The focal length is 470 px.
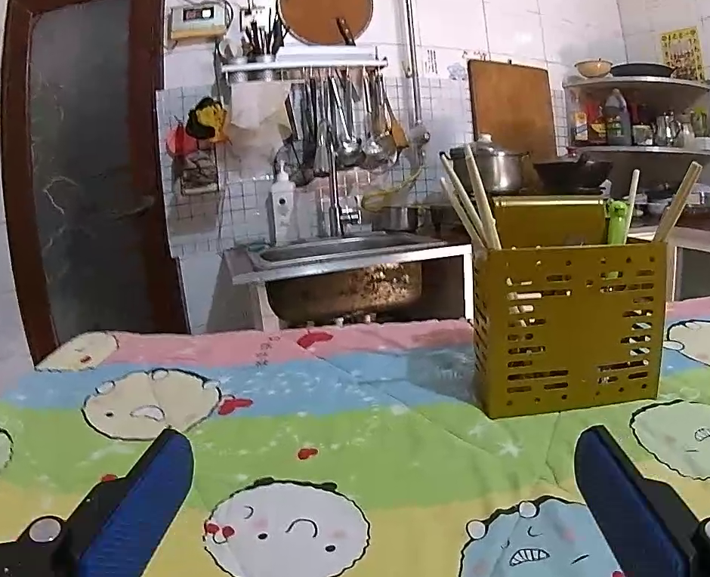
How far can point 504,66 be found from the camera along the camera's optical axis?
177.9 cm

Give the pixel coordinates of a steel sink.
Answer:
[351,260]

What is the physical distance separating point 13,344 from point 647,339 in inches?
73.86

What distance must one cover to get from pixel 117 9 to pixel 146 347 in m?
1.482

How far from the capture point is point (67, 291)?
1.472 m

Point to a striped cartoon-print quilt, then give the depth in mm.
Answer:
[306,449], 314 mm

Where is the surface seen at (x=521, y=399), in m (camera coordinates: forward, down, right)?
(0.333, 0.085, 0.126)

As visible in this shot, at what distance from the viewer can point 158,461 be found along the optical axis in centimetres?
9.0

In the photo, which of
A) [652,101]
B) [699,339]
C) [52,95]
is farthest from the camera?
[652,101]

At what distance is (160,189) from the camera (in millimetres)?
1501

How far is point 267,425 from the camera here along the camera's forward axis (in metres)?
0.349

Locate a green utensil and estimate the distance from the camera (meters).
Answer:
[615,220], 0.362 meters

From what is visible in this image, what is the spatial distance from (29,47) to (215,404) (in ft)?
5.573

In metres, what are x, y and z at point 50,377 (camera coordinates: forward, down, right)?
(0.439, 0.097, -0.345)

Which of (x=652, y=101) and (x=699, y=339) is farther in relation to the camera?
(x=652, y=101)

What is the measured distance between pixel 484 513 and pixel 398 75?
171.3 cm

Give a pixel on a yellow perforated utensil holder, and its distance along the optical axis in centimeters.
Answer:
(568, 330), 32.0 centimeters

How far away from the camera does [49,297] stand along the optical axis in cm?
144.6

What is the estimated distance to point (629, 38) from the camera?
1.937 m

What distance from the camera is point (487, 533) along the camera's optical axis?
214mm

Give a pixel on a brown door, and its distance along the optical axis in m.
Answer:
[94,162], 1.423 m

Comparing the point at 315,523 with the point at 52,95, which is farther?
the point at 52,95
